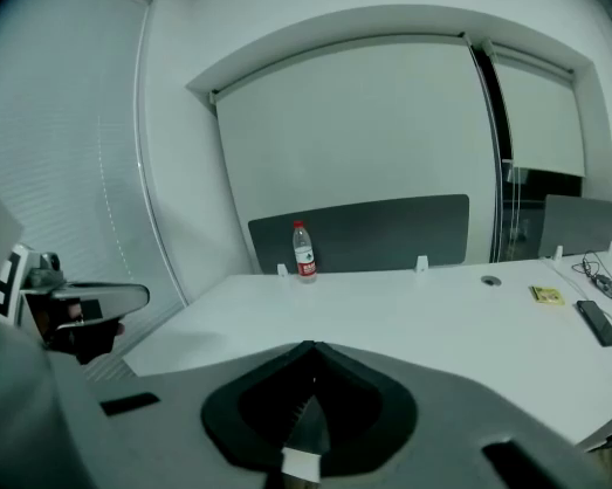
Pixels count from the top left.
What is the distance between the camera and the spot at (183, 232)?
Answer:
The spot at (183, 232) lies at roughly 69.0 cm from the camera.
What is the distance between the camera and the spot at (191, 291)?
Answer:
The spot at (191, 291) lies at roughly 69.2 cm from the camera.
What is the distance between the camera and the spot at (419, 261)?
Answer:
The spot at (419, 261) lies at roughly 53.7 cm from the camera.
What is the distance between the camera and the spot at (190, 312)?
Answer:
The spot at (190, 312) lies at roughly 58.5 cm from the camera.
